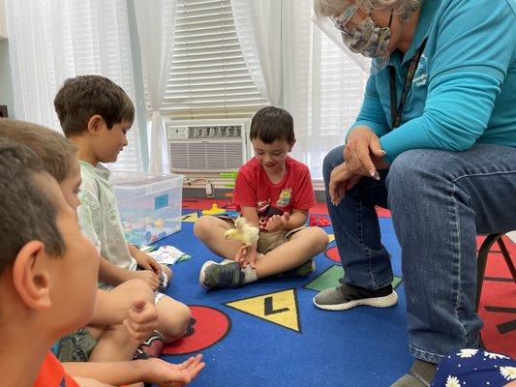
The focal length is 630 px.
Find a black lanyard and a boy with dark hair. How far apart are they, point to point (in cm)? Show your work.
Black lanyard: pixel (405, 86), depth ≈ 167.8 cm
Boy with dark hair: pixel (97, 209), depth ≈ 161.4 cm
Difference across the image ≈ 86.3 cm
Depth difference = 167.8 − 161.4 = 6.4 cm
Total distance = √(difference across the image² + depth difference²) = √(86.3² + 6.4²) = 86.5 cm
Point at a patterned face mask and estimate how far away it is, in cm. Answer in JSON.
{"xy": [363, 33], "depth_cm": 163.2}
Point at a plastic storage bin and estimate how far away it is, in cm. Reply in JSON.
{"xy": [148, 205], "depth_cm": 262.5}
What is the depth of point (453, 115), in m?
1.40
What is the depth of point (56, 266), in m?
1.04
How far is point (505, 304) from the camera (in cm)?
185.9
